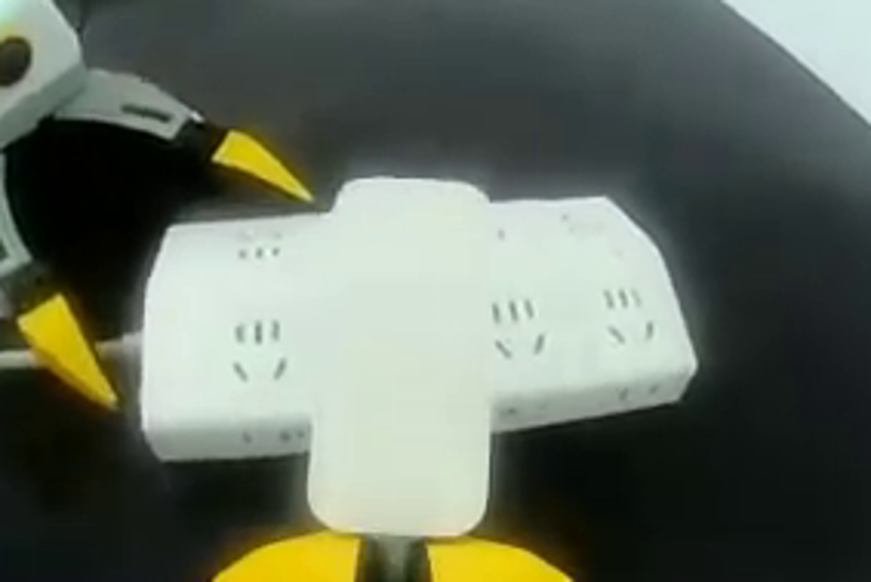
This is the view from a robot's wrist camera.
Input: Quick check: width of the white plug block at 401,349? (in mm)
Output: 32 mm
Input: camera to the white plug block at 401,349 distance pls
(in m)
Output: 0.115 m
